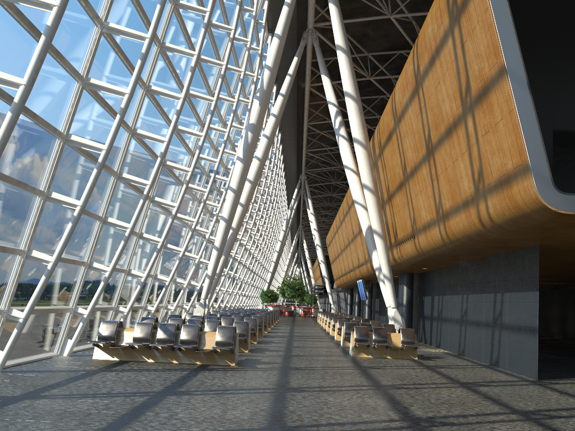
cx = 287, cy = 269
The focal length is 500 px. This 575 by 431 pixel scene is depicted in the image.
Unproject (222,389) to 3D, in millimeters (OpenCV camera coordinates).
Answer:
(-1078, 1988, 8161)

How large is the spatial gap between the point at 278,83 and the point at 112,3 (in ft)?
66.5

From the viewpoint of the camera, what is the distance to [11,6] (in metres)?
6.83

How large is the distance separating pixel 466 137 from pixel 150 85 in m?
7.40

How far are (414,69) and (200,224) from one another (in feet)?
40.1

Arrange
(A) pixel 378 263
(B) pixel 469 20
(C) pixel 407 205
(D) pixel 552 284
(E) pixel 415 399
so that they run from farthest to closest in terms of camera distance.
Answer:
1. (D) pixel 552 284
2. (A) pixel 378 263
3. (C) pixel 407 205
4. (B) pixel 469 20
5. (E) pixel 415 399

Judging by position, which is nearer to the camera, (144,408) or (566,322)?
(144,408)

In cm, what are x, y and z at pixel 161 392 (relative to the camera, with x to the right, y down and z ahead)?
(-195, 192, 768)

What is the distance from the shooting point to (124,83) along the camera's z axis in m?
10.9

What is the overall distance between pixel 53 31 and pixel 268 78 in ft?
39.9

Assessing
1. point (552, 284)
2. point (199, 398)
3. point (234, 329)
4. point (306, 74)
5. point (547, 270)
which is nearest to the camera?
point (199, 398)

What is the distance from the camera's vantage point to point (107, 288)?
13449 millimetres

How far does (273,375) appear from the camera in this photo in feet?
32.9

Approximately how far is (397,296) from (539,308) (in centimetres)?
1221

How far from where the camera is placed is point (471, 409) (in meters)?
7.42

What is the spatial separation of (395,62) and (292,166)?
1552 cm

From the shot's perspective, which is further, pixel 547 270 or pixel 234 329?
pixel 547 270

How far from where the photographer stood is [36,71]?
21.0 feet

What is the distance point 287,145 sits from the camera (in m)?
39.9

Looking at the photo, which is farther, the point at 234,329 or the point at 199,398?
the point at 234,329

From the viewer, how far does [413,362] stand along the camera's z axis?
1341 cm

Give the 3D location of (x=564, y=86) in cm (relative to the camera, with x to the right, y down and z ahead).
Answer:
(768, -509, 1375)

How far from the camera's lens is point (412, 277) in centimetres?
2216
